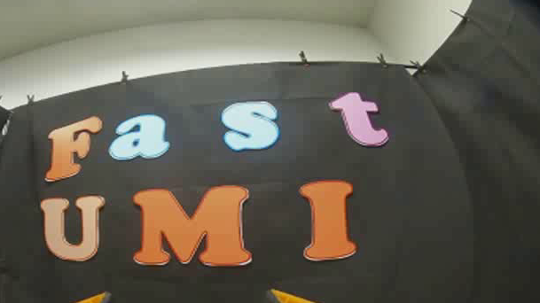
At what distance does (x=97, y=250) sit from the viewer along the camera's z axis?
27.36 inches

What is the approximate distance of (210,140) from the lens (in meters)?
0.864

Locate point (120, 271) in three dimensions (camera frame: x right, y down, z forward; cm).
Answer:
(-47.1, 38.3, 68.4)

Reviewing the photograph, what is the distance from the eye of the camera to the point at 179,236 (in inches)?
29.36

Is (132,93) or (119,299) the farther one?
(132,93)

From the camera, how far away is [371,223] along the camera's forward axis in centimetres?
80.8

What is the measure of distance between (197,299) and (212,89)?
28.75 inches

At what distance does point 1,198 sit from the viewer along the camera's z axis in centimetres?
62.8

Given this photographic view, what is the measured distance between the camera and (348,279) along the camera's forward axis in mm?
752

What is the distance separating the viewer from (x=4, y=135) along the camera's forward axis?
73.3cm

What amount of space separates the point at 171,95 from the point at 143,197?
40.1cm

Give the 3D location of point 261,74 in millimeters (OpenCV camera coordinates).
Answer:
(-4, -302, 992)

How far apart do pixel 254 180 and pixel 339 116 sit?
419 mm

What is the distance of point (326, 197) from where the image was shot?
2.706ft

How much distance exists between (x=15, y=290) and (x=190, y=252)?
742 millimetres

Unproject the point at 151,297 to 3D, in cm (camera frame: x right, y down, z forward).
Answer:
(-35.4, 45.5, 67.2)

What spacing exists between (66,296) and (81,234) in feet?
0.835

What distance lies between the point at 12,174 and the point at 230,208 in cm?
89.2

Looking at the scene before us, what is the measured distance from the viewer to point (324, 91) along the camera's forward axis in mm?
973
